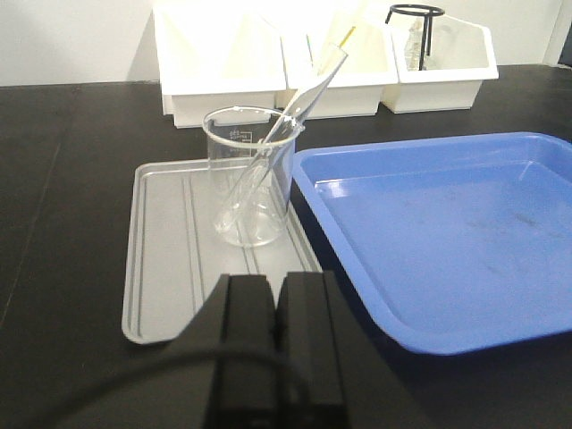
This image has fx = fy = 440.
In this image, the depth of the spot at x=377, y=385 is roughly seven centimetres.
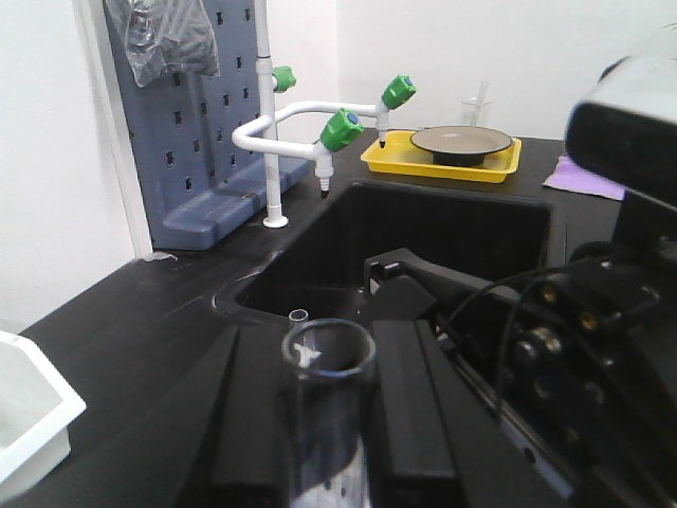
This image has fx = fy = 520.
In this image, the depth of the spot at x=327, y=141 is roughly sixty-seven centimetres.
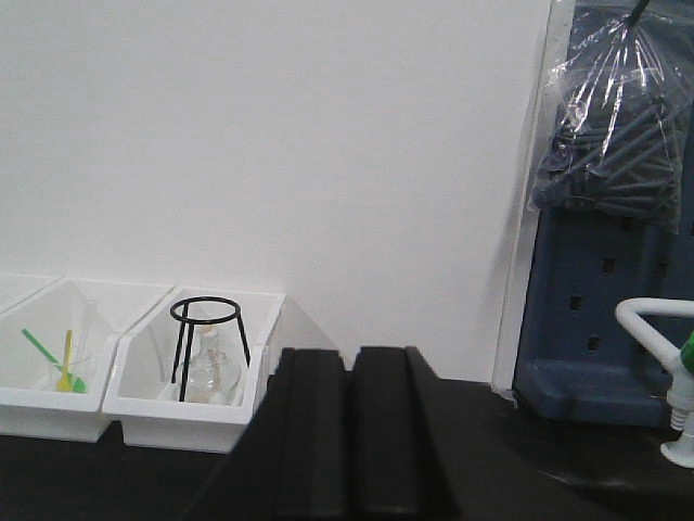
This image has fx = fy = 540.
In this image, the depth of the spot at x=653, y=396 is roughly sixty-eight centimetres.
